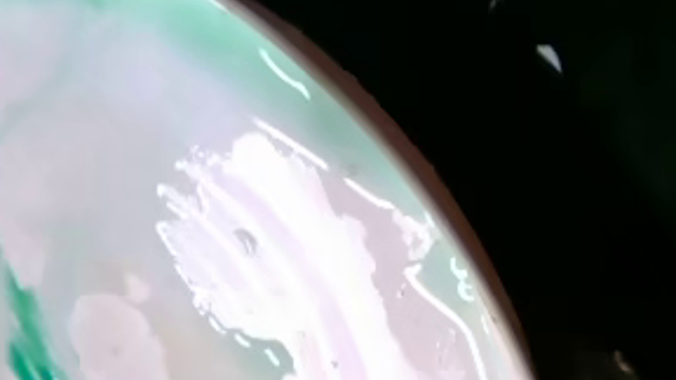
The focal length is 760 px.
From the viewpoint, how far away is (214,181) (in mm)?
134

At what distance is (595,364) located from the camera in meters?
0.10

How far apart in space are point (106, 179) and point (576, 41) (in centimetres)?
9.1

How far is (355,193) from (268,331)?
38mm

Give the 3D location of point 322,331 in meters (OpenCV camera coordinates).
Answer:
(-0.003, 0.025, 0.138)

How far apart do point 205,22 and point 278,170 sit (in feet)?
0.09

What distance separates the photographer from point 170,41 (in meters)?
0.12

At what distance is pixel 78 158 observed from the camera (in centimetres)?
14.8

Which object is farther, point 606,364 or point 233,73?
point 233,73

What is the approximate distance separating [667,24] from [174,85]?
7.4 cm

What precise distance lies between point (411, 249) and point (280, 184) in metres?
0.02

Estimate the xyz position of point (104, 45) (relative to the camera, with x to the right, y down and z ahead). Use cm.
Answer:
(-4.2, -2.6, 13.0)

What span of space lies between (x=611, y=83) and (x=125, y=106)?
0.265ft

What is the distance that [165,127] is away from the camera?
0.13 m

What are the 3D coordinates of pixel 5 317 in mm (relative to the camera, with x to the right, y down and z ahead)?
(-85, 33, 188)

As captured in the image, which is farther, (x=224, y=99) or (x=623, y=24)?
(x=224, y=99)

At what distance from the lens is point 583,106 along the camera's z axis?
0.335 ft

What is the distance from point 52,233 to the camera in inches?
6.42

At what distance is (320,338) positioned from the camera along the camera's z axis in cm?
13.9

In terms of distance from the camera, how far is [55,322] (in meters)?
0.18
